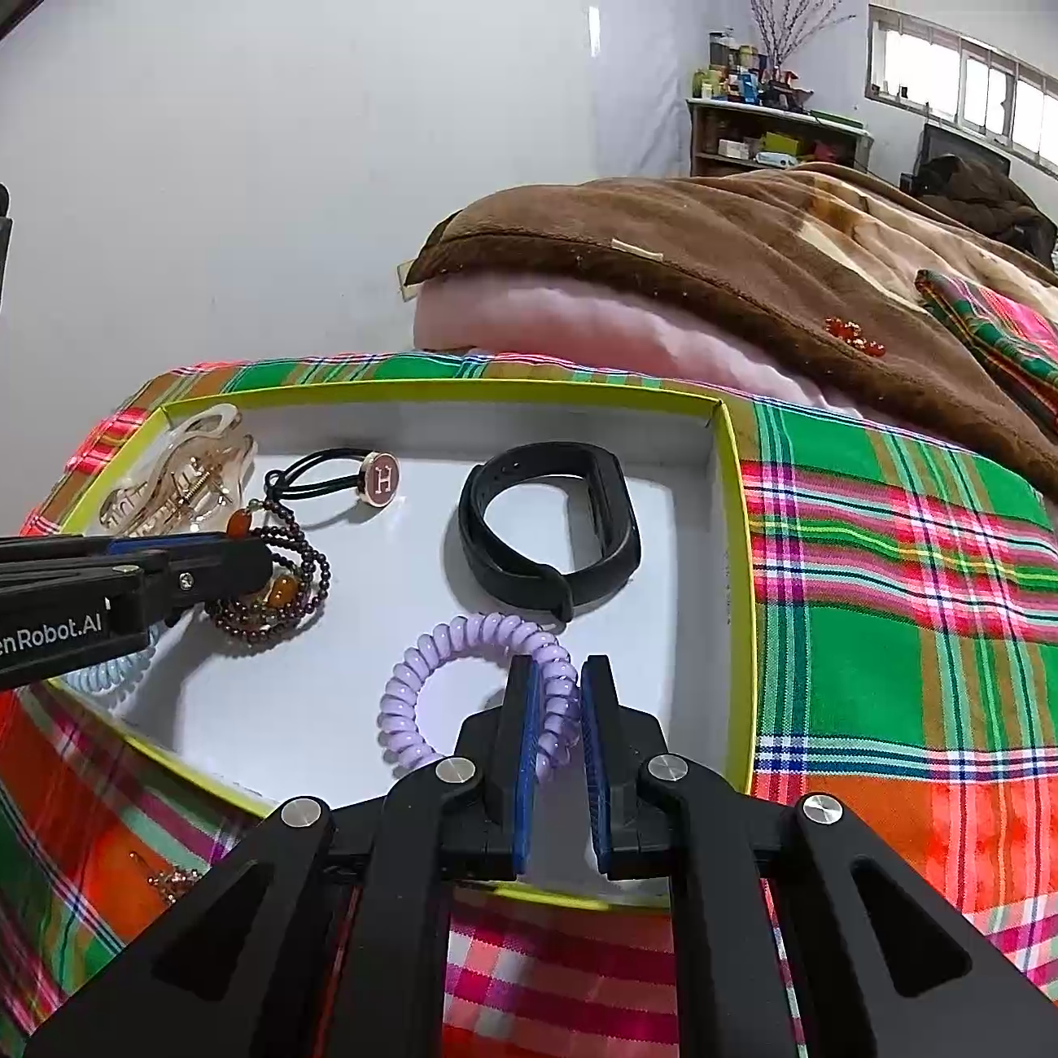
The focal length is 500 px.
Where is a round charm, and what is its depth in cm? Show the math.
Position in the image: (379, 472)
Edge pixels: (378, 507), (380, 452)
Size in pixels = √((380 - 378)² + (507 - 452)²) = 55 px
Actual size ≈ 2.0 cm
Depth = focal length · actual size / size in pixels = 500 · 2.0 / 55 = 18.2 cm
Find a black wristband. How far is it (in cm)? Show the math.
Position in the image: (519, 582)
Edge pixels: (465, 555), (633, 509)
Size in pixels = √((633 - 465)² + (555 - 509)²) = 174 px
Actual size ≈ 5.1 cm
Depth = focal length · actual size / size in pixels = 500 · 5.1 / 174 = 14.7 cm
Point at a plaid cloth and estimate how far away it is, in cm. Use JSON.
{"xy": [926, 670], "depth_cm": 12.2}
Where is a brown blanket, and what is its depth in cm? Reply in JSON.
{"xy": [763, 255], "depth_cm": 34.5}
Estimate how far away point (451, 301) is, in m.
0.376
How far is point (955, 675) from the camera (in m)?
0.119
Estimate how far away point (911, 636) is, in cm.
13.0
